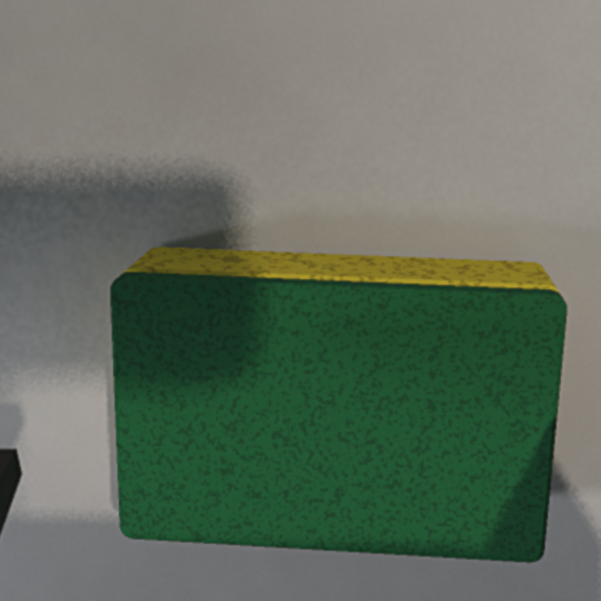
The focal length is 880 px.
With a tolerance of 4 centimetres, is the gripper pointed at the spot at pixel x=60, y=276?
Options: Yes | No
No

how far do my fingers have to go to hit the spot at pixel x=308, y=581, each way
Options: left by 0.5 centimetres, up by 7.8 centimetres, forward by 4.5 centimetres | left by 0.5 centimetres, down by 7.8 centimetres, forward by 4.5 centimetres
left by 0.5 centimetres, down by 7.8 centimetres, forward by 4.5 centimetres

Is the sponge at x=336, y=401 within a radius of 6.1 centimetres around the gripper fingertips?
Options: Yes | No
Yes

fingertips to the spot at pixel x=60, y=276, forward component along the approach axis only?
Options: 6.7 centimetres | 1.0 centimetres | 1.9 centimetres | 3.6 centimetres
6.7 centimetres

